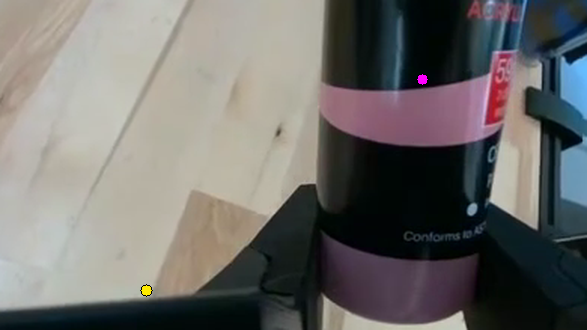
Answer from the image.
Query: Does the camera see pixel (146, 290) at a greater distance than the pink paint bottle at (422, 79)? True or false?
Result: true
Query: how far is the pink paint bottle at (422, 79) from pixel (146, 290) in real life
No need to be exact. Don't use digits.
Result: twenty-one centimetres
